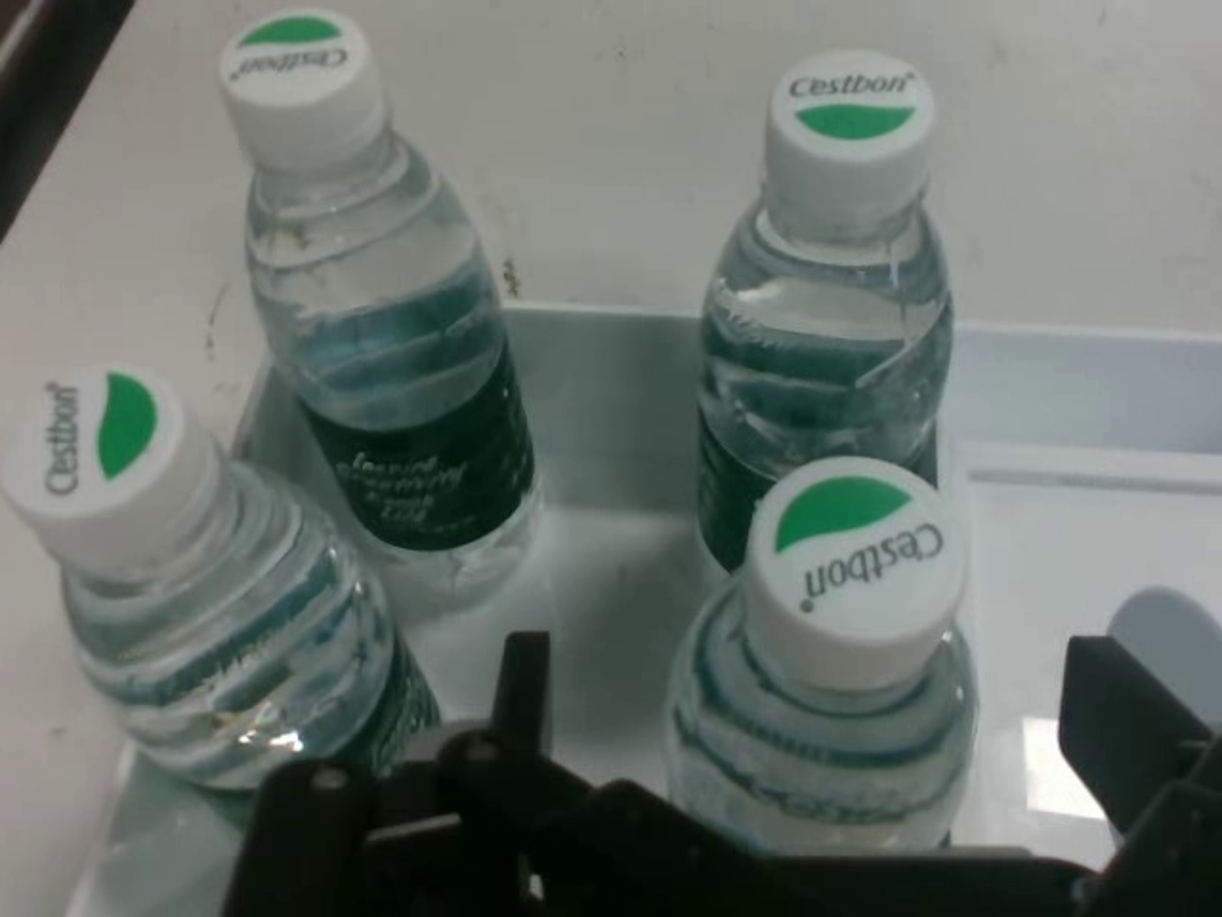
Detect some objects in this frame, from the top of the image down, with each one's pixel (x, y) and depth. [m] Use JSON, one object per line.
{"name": "clear plastic water bottle", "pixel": [375, 289], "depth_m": 0.270}
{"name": "clear plastic water bottle", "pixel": [827, 321], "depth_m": 0.249}
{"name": "white plastic tray", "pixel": [1083, 470], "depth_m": 0.299}
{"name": "clear plastic water bottle", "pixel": [230, 627], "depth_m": 0.217}
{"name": "clear plastic water bottle", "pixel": [823, 700], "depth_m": 0.179}

